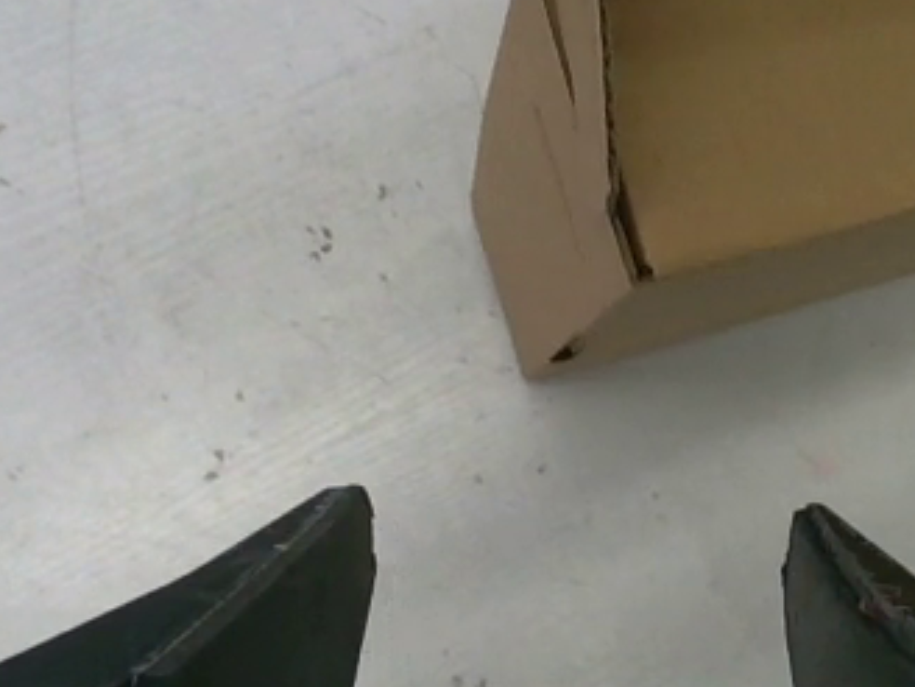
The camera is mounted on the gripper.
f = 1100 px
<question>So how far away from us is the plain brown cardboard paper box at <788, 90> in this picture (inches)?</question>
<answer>Its depth is about 7.3 inches.</answer>
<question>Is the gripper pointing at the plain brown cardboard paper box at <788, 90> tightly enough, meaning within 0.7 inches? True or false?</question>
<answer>false</answer>
